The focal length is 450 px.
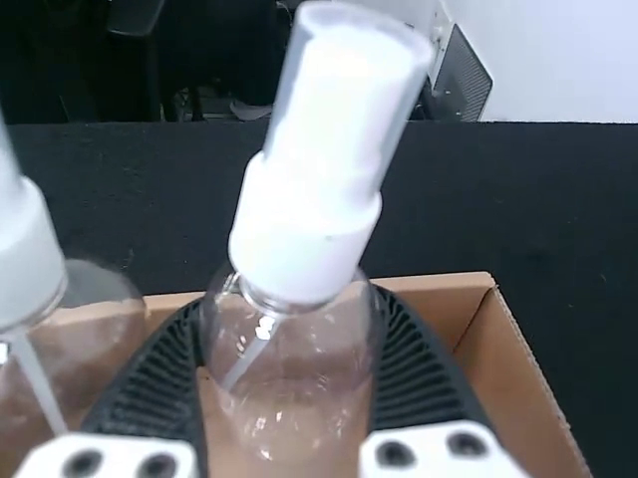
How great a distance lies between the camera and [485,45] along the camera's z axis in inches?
35.23

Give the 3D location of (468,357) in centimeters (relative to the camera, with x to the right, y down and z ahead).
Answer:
(5.7, 4.6, 16.8)

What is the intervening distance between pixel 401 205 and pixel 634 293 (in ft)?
0.367

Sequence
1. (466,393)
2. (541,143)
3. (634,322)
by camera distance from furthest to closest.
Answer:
(541,143) > (634,322) > (466,393)

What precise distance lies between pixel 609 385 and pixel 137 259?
0.669 feet

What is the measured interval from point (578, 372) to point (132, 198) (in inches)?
8.34

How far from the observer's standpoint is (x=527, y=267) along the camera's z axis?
0.690 ft

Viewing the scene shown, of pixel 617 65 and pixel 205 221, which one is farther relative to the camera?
pixel 617 65

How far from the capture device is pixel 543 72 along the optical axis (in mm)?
731

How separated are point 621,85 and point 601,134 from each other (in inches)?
16.08

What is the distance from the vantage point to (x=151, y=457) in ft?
0.242

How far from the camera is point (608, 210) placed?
0.234m

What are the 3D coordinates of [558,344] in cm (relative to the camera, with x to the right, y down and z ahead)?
(10.2, 4.6, 18.9)

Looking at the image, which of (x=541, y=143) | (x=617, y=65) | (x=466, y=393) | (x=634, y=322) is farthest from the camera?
(x=617, y=65)

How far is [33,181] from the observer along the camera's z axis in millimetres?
226

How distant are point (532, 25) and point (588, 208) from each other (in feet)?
2.117

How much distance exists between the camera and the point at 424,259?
209mm

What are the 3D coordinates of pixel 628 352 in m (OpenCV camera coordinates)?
(0.132, 0.050, 0.189)

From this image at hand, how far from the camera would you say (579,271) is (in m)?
0.211

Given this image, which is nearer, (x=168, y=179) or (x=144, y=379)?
(x=144, y=379)

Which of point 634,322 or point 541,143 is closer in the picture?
point 634,322

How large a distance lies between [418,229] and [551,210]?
0.072 m

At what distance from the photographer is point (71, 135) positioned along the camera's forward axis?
9.64 inches
